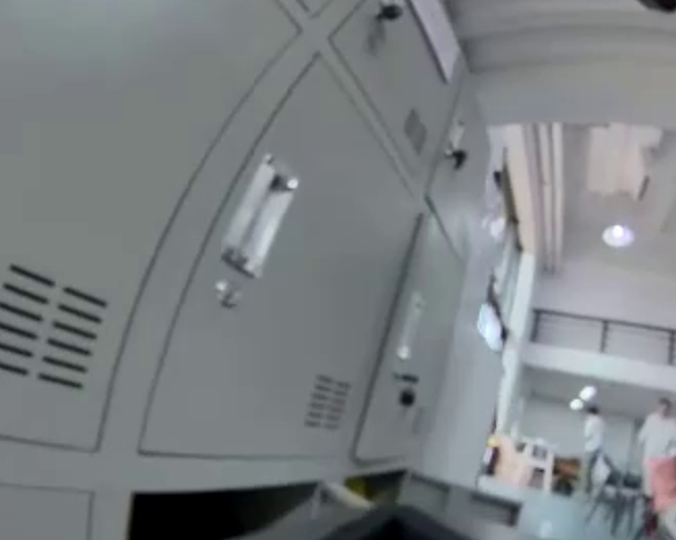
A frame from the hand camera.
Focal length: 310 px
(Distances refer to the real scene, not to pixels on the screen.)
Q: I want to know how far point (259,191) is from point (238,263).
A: roughly 68 mm
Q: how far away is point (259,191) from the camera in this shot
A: roughly 289 mm
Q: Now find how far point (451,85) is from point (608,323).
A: roughly 6553 mm
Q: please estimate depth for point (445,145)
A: roughly 601 mm
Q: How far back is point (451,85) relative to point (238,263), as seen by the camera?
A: roughly 354 mm
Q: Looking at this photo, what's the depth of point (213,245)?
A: roughly 255 mm
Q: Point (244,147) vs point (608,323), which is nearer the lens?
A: point (244,147)
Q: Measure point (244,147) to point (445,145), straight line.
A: roughly 456 mm
